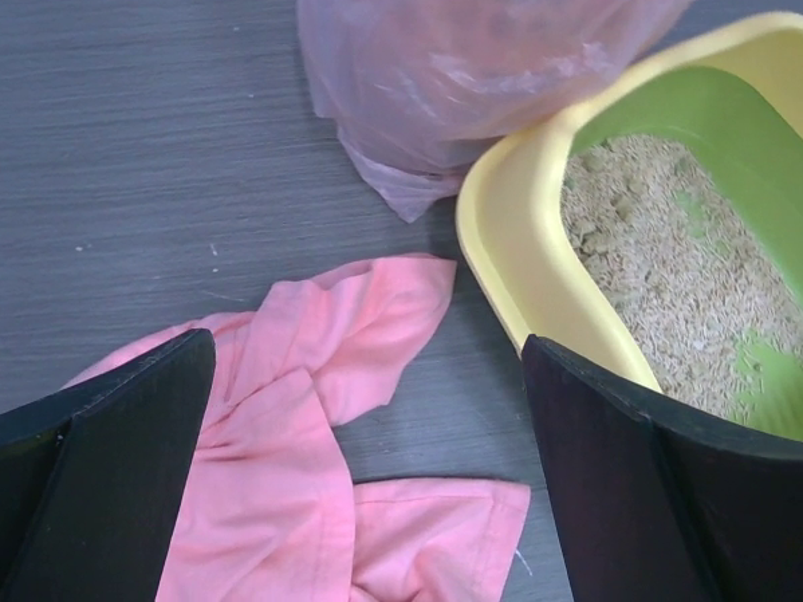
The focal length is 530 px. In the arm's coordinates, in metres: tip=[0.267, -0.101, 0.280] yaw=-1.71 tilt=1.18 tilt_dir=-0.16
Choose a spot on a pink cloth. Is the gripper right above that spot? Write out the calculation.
Pink cloth: at (276, 527)
Going straight down, the gripper lands at: (351, 403)
Gap right in the image ≈ -0.047 m
Gap up in the image ≈ -0.081 m
Image right, in the arm's axes = (cos(yaw), sin(yaw)) = (cos(-1.71), sin(-1.71)) = (-0.139, -0.990)
Image up, in the arm's axes = (-sin(yaw), cos(yaw)) = (0.990, -0.139)
Move = gap right × image right + gap up × image up = -0.047 × (-0.139, -0.990) + (-0.081) × (0.990, -0.139) = (-0.074, 0.058) m
Target = tip + move = (0.267, -0.101) + (-0.074, 0.058) = (0.193, -0.043) m
Distance to move = √((-0.074)² + 0.058²) = 0.094 m
Lined up (within 0.02 m)? 0.094 ≥ 0.02, so no
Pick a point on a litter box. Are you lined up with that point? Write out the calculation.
Litter box: at (720, 93)
Going straight down, the gripper lands at: (351, 403)
Gap right in the image ≈ 0.283 m
Gap up in the image ≈ 0.236 m
Image right, in the arm's axes = (cos(yaw), sin(yaw)) = (cos(-1.71), sin(-1.71)) = (-0.139, -0.990)
Image up, in the arm's axes = (-sin(yaw), cos(yaw)) = (0.990, -0.139)
Move = gap right × image right + gap up × image up = 0.283 × (-0.139, -0.990) + 0.236 × (0.990, -0.139) = (0.194, -0.313) m
Target = tip + move = (0.267, -0.101) + (0.194, -0.313) = (0.461, -0.414) m
Distance to move = √(0.194² + (-0.313)²) = 0.368 m
Lined up (within 0.02 m)? 0.368 ≥ 0.02, so no
